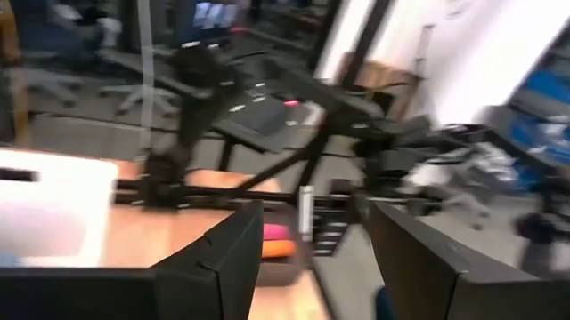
The 3D distance between the surface at 22,210 and the surface at 366,168 comes to 59 cm.
The surface at 36,226 appears at a camera distance of 48 cm.
Of the surface at 152,186 and the surface at 435,138, the camera is closer to the surface at 435,138.
The surface at 366,168 is at a depth of 52 cm.
